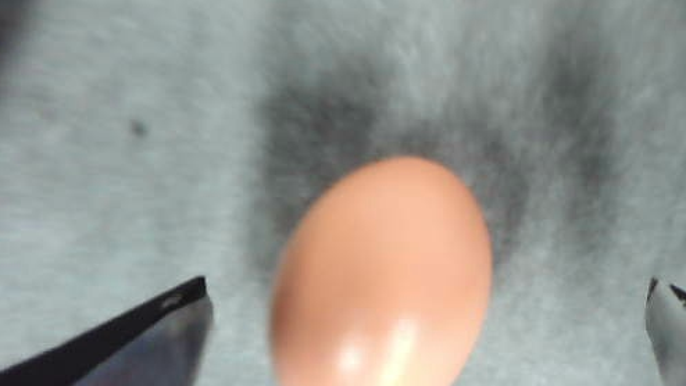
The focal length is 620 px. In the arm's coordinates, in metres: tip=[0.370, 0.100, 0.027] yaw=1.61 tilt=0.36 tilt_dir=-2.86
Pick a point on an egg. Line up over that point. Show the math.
Egg: at (382, 295)
Going straight down, the gripper lands at: (431, 293)
Offset right in the picture ≈ -0.008 m
Offset up in the picture ≈ 0.003 m
Picture right, in the arm's axes = (cos(yaw), sin(yaw)) = (cos(1.61), sin(1.61)) = (-0.039, 0.999)
Picture up, in the arm's axes = (-sin(yaw), cos(yaw)) = (-0.999, -0.039)
Move = offset right × picture right + offset up × picture up = -0.008 × (-0.039, 0.999) + 0.003 × (-0.999, -0.039) = (-0.003, -0.008) m
Target = tip + move = (0.370, 0.100) + (-0.003, -0.008) = (0.367, 0.092) m
Length of the move = √((-0.003)² + (-0.008)²) = 0.009 m
Already lined up (within 0.02 m)? 0.009 < 0.02, so yes
